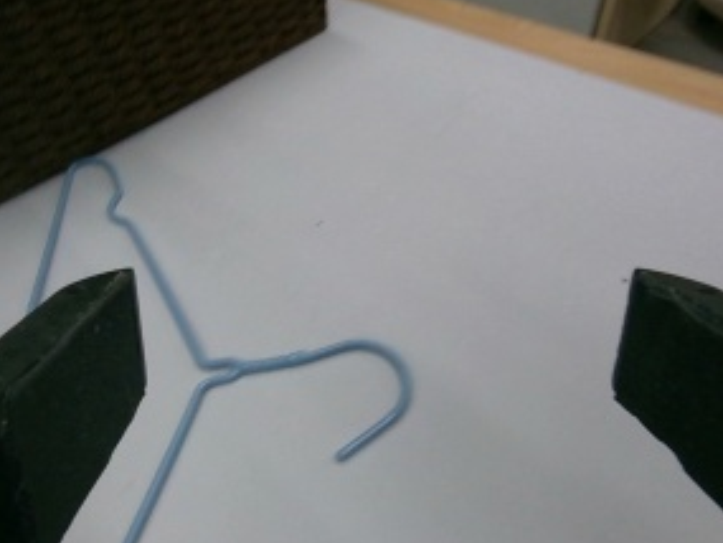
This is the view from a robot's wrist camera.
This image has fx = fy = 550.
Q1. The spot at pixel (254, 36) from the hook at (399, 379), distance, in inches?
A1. Approximately 12.8 inches.

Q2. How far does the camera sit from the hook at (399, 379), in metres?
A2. Approximately 0.265 metres.

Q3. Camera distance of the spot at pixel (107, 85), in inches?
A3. Approximately 14.7 inches.

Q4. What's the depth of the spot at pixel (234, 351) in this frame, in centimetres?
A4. Approximately 27.8 centimetres.

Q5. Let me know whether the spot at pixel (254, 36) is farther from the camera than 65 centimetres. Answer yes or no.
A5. No.

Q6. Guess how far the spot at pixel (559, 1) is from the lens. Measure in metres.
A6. Approximately 1.405 metres.

